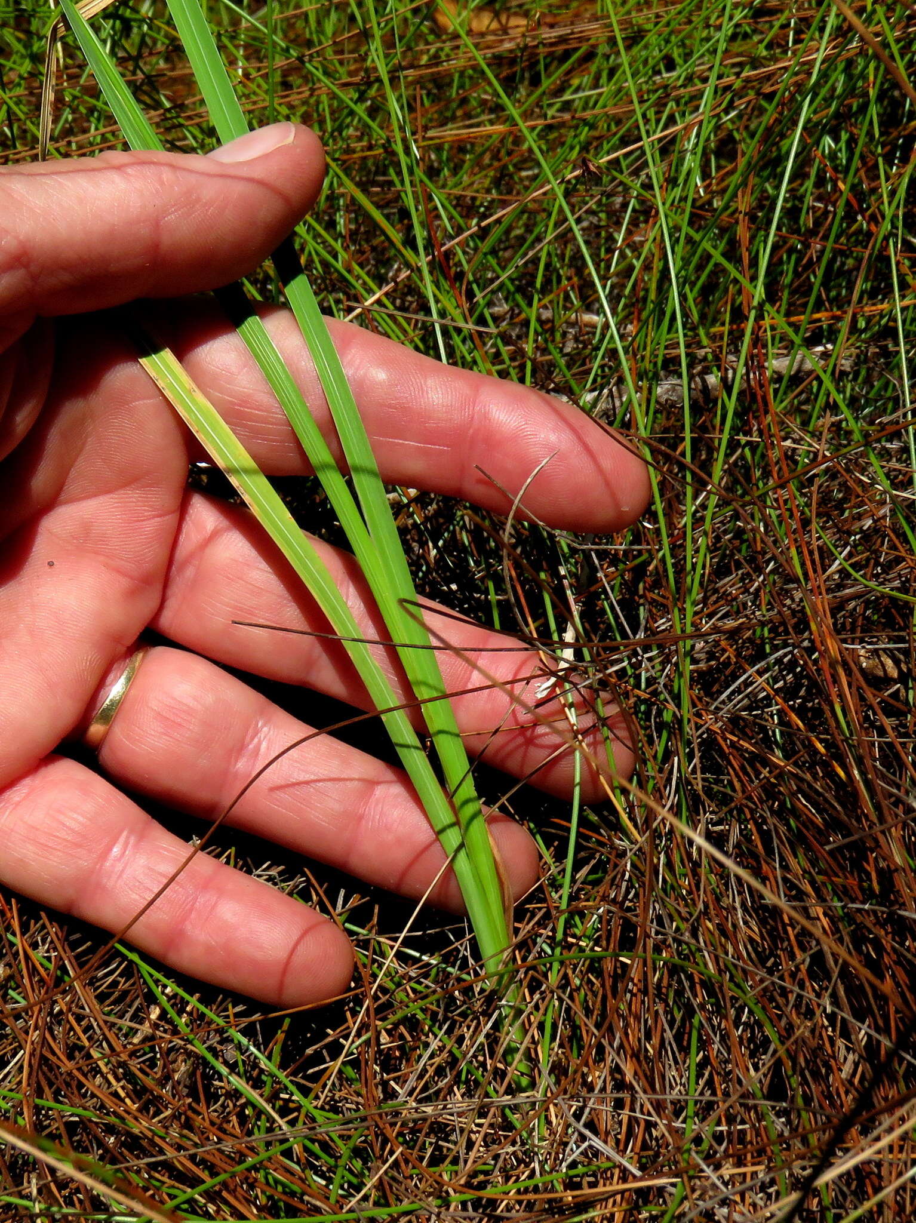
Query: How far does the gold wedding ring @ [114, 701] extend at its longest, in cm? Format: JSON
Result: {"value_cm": 2.0}
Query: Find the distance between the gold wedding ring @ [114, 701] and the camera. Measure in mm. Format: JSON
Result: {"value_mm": 217}
